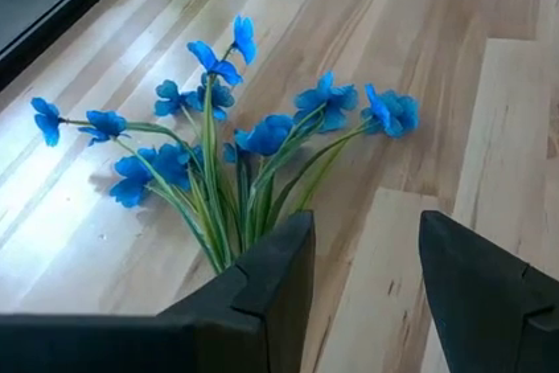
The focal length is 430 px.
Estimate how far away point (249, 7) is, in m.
0.403
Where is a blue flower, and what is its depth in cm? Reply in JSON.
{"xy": [46, 117], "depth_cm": 28.5}
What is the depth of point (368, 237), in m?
0.230
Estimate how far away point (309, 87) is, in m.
0.314
